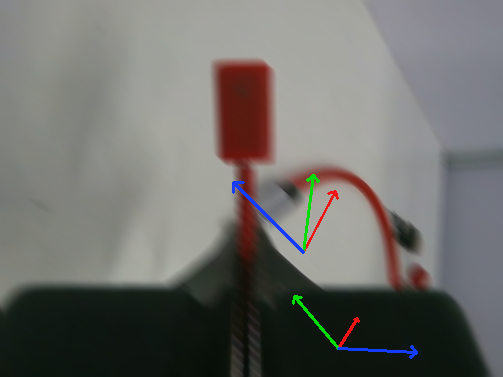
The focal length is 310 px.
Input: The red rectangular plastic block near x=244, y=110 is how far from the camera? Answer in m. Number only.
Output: 0.097
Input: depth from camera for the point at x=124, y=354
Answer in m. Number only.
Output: 0.030
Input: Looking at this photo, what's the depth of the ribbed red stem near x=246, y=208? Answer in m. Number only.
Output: 0.108
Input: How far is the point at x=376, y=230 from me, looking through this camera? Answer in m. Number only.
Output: 0.471
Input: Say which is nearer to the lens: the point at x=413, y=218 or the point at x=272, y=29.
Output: point at x=272, y=29
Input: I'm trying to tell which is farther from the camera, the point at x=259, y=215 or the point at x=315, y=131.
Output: point at x=315, y=131
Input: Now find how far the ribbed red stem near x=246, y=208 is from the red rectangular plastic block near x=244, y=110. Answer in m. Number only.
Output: 0.034
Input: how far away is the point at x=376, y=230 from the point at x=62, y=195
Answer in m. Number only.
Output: 0.429
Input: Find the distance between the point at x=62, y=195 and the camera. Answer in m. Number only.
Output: 0.162
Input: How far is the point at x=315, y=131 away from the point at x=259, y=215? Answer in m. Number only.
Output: 0.152
